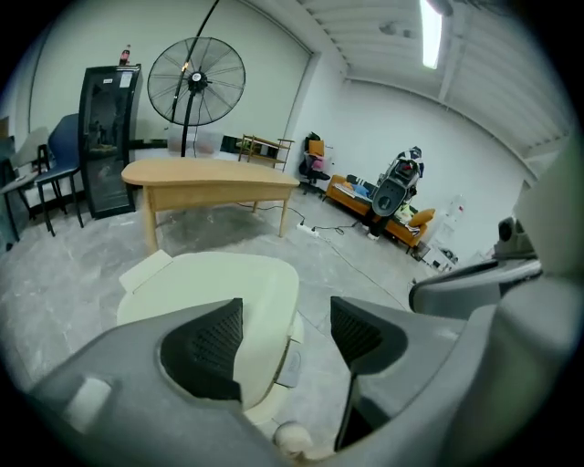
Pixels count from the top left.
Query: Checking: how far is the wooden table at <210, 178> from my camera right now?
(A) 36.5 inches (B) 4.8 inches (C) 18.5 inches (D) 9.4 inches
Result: (C)
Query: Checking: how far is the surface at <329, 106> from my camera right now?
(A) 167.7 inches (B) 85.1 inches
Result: (B)
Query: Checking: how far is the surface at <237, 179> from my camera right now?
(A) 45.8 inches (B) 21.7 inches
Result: (B)
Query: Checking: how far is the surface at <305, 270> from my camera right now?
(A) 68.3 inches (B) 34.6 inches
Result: (B)
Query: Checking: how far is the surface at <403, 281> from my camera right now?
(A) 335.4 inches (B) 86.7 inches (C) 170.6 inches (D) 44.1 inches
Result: (D)
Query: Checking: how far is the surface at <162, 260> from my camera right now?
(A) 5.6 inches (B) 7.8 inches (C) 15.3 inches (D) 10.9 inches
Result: (B)
